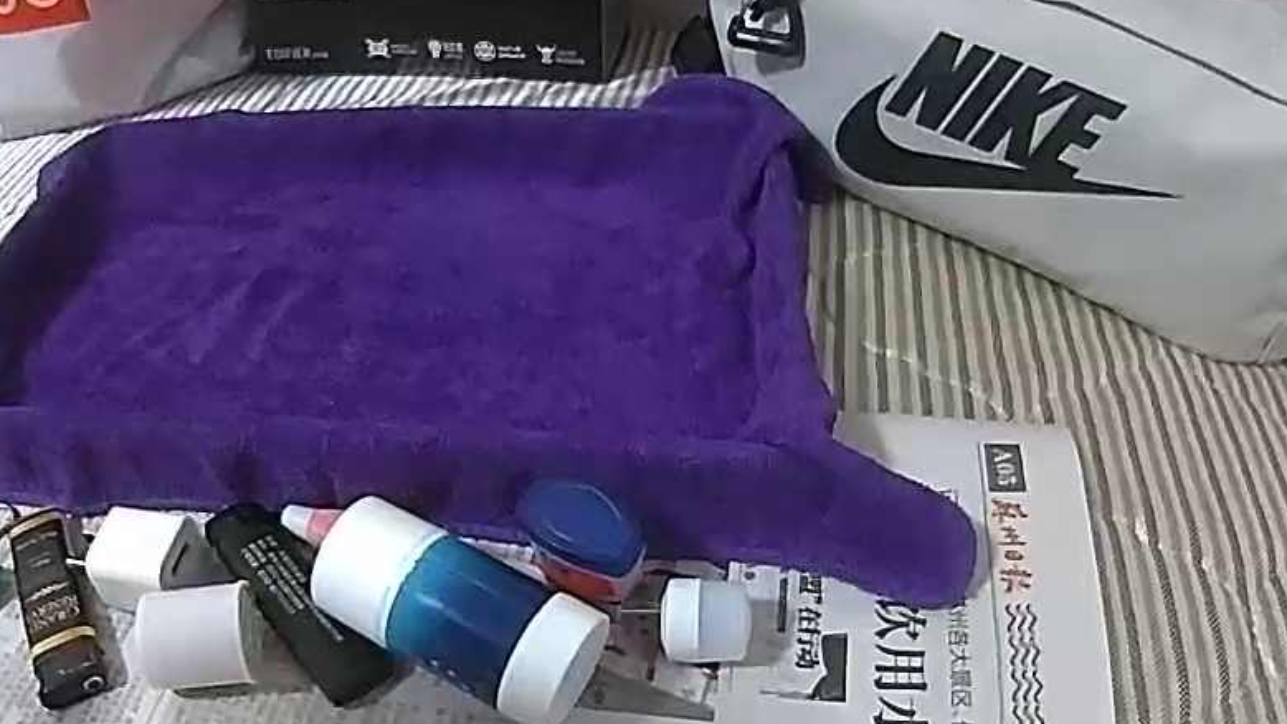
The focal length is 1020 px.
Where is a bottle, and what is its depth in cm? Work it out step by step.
Position in the image: (526, 647)
Edge pixels: (321, 544), (587, 681)
Size in pixels = √((587 - 321)² + (681 - 544)²) = 299 px
Physical size ≈ 7.9 cm
Distance from the camera = focal length × physical size / size in pixels = 1020 × 7.9 / 299 = 26.9 cm
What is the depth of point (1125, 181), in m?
0.346
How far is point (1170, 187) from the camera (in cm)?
33.7
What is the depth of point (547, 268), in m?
0.402
